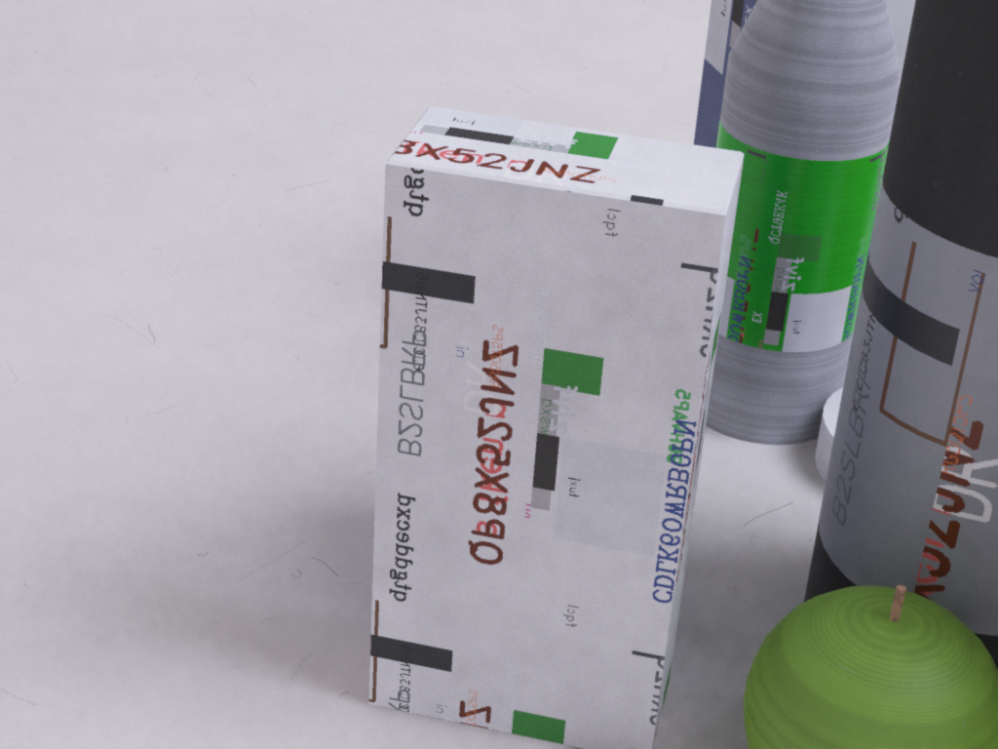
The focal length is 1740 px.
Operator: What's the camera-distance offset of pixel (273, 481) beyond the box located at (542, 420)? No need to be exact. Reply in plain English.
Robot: Depth difference is 0.16 metres.
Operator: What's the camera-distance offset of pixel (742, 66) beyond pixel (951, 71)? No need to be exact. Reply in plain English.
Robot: Depth difference is 0.16 metres.
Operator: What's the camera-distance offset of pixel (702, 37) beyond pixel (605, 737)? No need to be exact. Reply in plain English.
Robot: Depth difference is 0.55 metres.
